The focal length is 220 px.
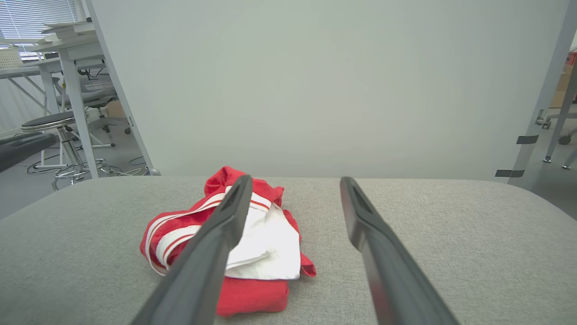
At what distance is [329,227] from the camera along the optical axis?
316mm

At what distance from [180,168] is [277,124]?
1.481ft

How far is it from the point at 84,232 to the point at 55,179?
1.514 metres

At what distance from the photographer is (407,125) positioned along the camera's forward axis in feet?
1.881

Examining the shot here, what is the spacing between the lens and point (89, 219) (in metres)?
0.384

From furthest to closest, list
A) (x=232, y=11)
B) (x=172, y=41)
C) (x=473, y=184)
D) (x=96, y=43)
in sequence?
1. (x=96, y=43)
2. (x=172, y=41)
3. (x=232, y=11)
4. (x=473, y=184)

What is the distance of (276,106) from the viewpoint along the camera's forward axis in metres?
0.641

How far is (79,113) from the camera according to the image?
1043mm

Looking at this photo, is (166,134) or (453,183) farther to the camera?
(166,134)

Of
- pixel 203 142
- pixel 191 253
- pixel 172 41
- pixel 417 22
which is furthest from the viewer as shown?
pixel 203 142

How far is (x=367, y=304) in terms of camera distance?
0.214 metres

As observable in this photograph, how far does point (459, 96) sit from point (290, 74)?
41.7 centimetres

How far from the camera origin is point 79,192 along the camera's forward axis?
505mm

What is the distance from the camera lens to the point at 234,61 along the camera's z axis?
0.613 m

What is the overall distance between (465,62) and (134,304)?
726 millimetres

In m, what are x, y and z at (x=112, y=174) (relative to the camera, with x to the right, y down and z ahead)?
(-1.218, 0.089, 1.503)

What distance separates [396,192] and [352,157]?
0.862 ft

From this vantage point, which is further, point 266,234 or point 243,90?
point 243,90

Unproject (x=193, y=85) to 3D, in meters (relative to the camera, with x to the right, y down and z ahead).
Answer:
(-0.293, -0.235, 0.678)

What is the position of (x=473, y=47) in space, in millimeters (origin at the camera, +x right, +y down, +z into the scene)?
(405, -251, 466)

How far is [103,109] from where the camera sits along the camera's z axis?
8.096 feet

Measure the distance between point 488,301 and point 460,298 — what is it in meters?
0.025
